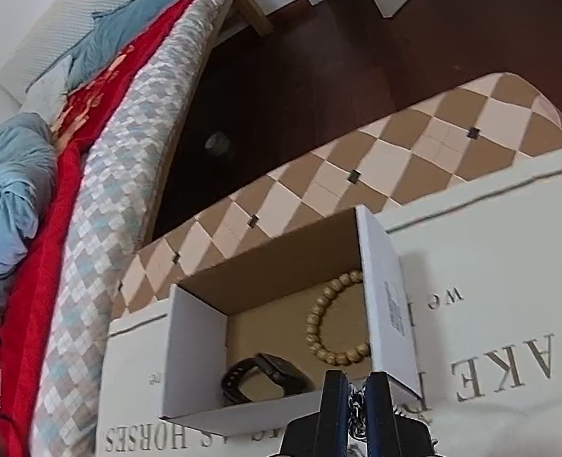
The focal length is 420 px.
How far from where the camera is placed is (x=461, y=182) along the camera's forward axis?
325mm

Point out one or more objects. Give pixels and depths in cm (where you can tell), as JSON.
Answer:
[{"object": "black band", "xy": [262, 375]}, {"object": "wooden bead bracelet", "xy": [334, 321]}, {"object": "open white cardboard box", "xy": [195, 350], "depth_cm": 34.2}, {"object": "silver chain", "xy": [356, 413]}]

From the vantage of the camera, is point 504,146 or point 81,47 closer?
point 504,146

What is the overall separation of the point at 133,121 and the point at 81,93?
41.21 inches

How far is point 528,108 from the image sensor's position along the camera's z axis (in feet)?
1.06

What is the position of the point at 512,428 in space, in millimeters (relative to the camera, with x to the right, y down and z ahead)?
(137, 120, 203)

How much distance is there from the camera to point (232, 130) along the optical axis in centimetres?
160.2

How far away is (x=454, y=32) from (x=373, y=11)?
19.32 inches

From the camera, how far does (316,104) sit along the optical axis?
4.497ft

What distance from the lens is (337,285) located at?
0.33 metres

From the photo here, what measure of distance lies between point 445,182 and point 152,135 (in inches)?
28.00

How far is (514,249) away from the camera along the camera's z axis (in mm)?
266

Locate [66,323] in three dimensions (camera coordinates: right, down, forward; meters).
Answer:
(-0.342, 0.135, 0.585)

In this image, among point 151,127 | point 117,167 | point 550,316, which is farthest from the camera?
point 151,127

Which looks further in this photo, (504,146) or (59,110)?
(59,110)

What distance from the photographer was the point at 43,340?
57.1 cm

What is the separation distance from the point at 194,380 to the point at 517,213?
0.948 feet

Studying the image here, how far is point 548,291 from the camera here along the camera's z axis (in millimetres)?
235
